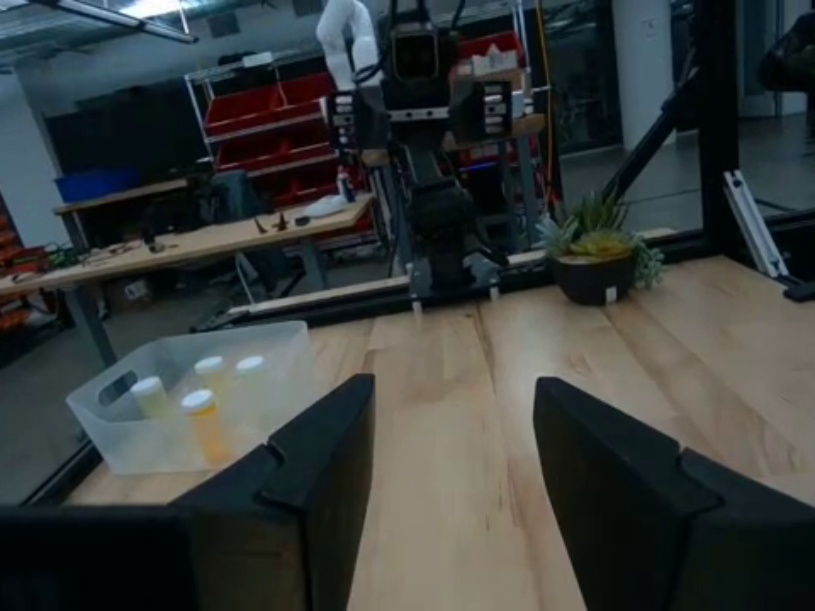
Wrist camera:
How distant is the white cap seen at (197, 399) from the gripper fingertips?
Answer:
407 mm
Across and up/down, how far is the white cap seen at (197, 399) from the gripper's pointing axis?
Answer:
left 195 mm, down 173 mm
